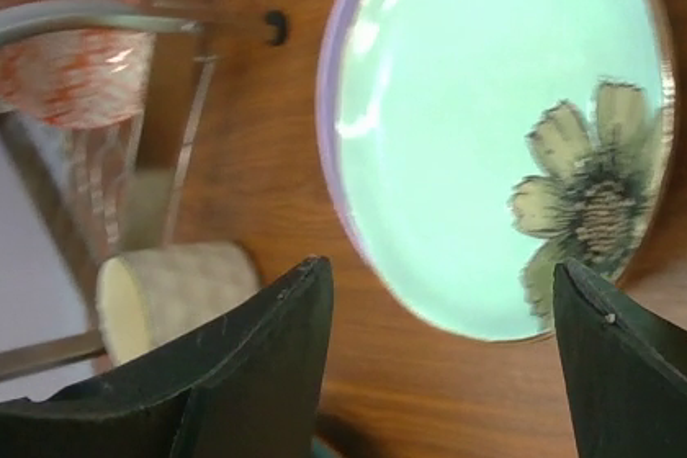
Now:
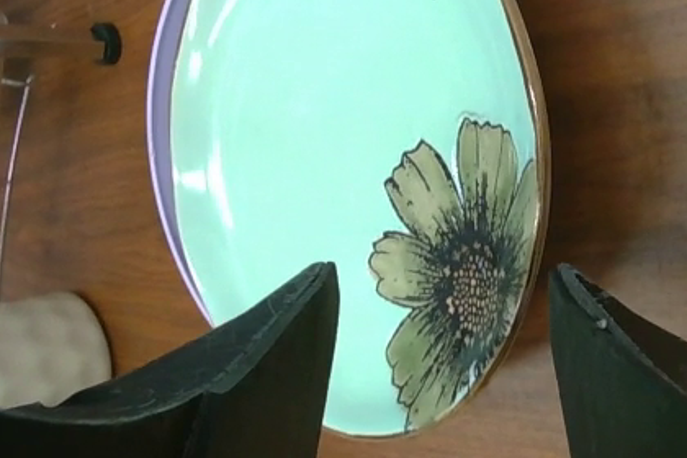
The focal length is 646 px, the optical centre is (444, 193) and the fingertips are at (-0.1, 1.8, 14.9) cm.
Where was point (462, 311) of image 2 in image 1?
[592, 237]
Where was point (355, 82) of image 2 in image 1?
[504, 54]
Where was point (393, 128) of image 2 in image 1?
[537, 91]
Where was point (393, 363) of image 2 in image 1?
[528, 284]
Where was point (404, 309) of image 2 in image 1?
[540, 240]
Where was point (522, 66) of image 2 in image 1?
[657, 35]
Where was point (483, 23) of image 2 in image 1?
[623, 3]
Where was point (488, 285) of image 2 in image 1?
[617, 213]
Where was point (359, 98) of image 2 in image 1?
[506, 68]
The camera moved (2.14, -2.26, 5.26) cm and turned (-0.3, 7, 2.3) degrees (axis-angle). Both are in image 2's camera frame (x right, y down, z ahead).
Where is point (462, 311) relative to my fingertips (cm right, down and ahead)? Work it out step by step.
Same point in image 1: (592, 237)
Lens distortion: small
Without the rotation = (592, 237) rotated by (0.3, -7, -2.3) degrees = (512, 228)
Shift in y = 228 - 311 = -83 px
Pixels from centre = 228 - 193 = 35 px
Depth = (focal length · move down - pixels from centre · move ahead) / shift = (646 · (-2.26) - 35 · 5.26) / (-83) = (-1459.96 - 184.1) / (-83) = -1644.06 / (-83) = 19.8 cm
Right of the camera = (x - centre x) · depth / focal length = (462 - 444) · 19.8 / 646 = 0.6 cm
Down from the camera = (y - centre y) · depth / focal length = (311 - 193) · 19.8 / 646 = 3.6 cm
From the fingertips = (right, down, depth) - fingertips = (0.6, 3.6, 19.8) - (-0.1, 1.8, 14.9) = (0.7, 1.8, 4.9) cm
Would closing now pinch that exact spot? no
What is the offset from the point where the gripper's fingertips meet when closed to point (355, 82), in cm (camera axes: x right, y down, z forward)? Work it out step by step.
Same point in image 1: (504, 54)
Lens distortion: small
Without the rotation = (504, 54) rotated by (0.3, -7, -2.3) degrees = (419, 50)
Shift in x = 419 - 355 = 64 px
Pixels from centre = 419 - 444 = -25 px
Depth = (focal length · move right - pixels from centre · move ahead) / shift = (646 · 2.14 - (-25) · 5.26) / 64 = (1382.44 - (-131.5)) / 64 = 1513.94 / 64 = 23.7 cm
Right of the camera = (x - centre x) · depth / focal length = (355 - 444) · 23.7 / 646 = -3.3 cm
Down from the camera = (y - centre y) · depth / focal length = (82 - 193) · 23.7 / 646 = -4.1 cm
From the fingertips = (right, down, depth) - fingertips = (-3.3, -4.1, 23.7) - (-0.1, 1.8, 14.9) = (-3.2, -5.9, 8.8) cm
Would closing now pinch that exact spot? no
